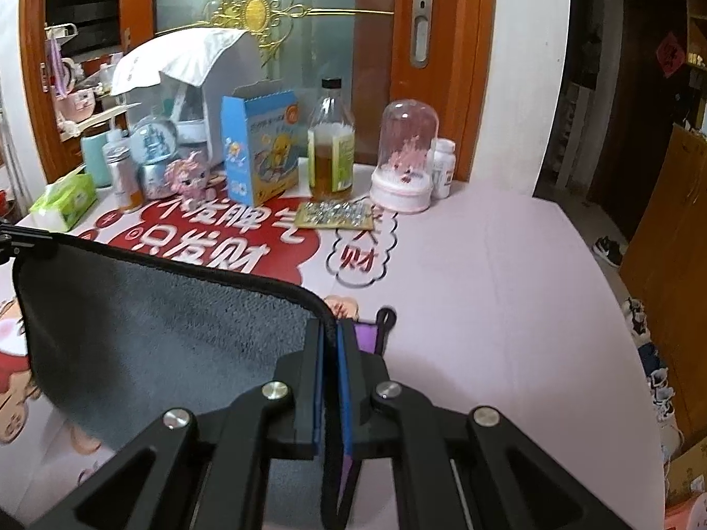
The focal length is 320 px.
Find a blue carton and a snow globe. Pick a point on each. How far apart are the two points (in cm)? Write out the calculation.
Blue carton: at (259, 117), depth ~ 43.8 cm
Snow globe: at (400, 185), depth ~ 48.8 cm
Difference in the image plane ~ 23.6 cm
Depth difference = 48.8 - 43.8 = 5.0 cm
Straight-line distance = sqrt(difference in the image plane**2 + depth difference**2) = sqrt(23.6**2 + 5.0**2) = 24.1 cm
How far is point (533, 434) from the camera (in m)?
0.206
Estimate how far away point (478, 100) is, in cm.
52.6
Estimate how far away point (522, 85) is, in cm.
47.9
